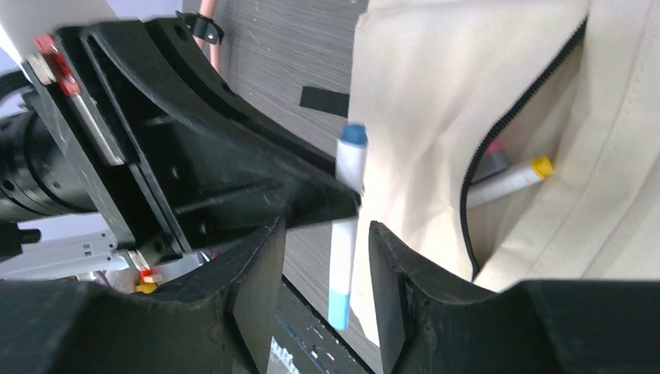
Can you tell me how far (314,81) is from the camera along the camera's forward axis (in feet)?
1.328

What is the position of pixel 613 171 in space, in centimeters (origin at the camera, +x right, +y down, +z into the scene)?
(12.9, -0.8, 15.3)

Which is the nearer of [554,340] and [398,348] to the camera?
[554,340]

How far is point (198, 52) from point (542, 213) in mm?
191

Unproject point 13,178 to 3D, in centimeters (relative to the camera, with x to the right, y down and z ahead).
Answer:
(-14.7, -0.5, 15.4)

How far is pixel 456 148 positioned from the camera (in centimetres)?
16.9

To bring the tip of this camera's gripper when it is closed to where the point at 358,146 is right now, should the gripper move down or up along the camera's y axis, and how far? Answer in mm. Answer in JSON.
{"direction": "up", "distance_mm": 34}

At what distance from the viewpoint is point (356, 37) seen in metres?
0.247

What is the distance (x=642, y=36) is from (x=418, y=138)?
0.108 meters

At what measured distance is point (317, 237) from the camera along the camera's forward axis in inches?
17.14

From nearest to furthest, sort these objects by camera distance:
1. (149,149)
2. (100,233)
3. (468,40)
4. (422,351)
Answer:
(422,351) → (149,149) → (468,40) → (100,233)

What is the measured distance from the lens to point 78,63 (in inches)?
4.69

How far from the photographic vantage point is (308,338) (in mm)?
474

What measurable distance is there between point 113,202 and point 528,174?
7.75 inches

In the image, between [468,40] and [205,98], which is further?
[468,40]

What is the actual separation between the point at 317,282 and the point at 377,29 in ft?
1.055

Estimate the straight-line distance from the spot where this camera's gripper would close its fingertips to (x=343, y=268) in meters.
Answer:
0.034

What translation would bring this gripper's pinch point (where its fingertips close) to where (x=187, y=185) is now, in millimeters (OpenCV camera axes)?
(-61, -18, 1)

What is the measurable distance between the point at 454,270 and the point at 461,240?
0.028 meters

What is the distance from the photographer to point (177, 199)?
14.5cm

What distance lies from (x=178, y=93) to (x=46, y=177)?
0.079 metres

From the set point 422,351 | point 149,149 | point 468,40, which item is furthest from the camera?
point 468,40

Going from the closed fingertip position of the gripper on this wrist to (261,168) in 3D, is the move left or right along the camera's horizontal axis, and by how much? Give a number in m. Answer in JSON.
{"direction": "left", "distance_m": 0.027}

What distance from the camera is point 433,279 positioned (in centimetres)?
8.0

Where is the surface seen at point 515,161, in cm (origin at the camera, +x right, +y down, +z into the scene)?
(10.4, -1.5, 18.9)

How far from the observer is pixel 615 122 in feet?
0.489
